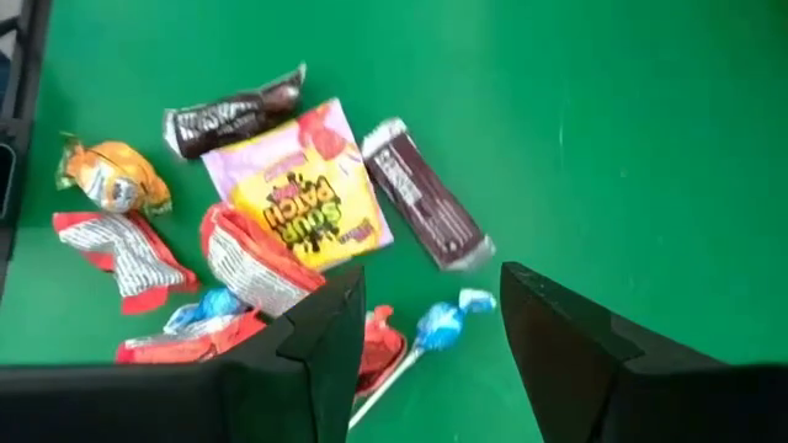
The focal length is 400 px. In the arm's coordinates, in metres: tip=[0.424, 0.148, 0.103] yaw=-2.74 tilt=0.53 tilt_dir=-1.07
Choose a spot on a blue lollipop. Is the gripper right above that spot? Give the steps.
Blue lollipop: pixel (434, 327)
Where the gripper would land: (424, 289)
Error right in the picture ≈ 0.004 m
Error up in the picture ≈ -0.018 m
Picture right, in the arm's axes = (cos(yaw), sin(yaw)) = (cos(-2.74), sin(-2.74)) = (-0.920, -0.391)
Picture up, in the arm's axes = (-sin(yaw), cos(yaw)) = (0.391, -0.920)
Move = error right * picture right + error up * picture up = 0.004 * (-0.920, -0.391) + (-0.018) * (0.391, -0.920) = (-0.011, 0.015) m
Goal = tip + move = (0.424, 0.148) + (-0.011, 0.015) = (0.413, 0.163) m
Length of the move = sqrt((-0.011)^2 + 0.015^2) = 0.019 m
Lined up (within 0.02 m)? 0.019 < 0.02, so yes
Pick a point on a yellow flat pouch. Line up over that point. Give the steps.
Yellow flat pouch: pixel (299, 207)
Where the gripper would land: (424, 289)
Error right in the picture ≈ -0.062 m
Error up in the picture ≈ 0.041 m
Picture right, in the arm's axes = (cos(yaw), sin(yaw)) = (cos(-2.74), sin(-2.74)) = (-0.920, -0.391)
Picture up, in the arm's axes = (-sin(yaw), cos(yaw)) = (0.391, -0.920)
Move = error right * picture right + error up * picture up = -0.062 * (-0.920, -0.391) + 0.041 * (0.391, -0.920) = (0.073, -0.013) m
Goal = tip + move = (0.424, 0.148) + (0.073, -0.013) = (0.497, 0.135) m
Length of the move = sqrt(0.073^2 + (-0.013)^2) = 0.074 m
Lined up before the move (within 0.02 m)? 0.074 >= 0.02, so no
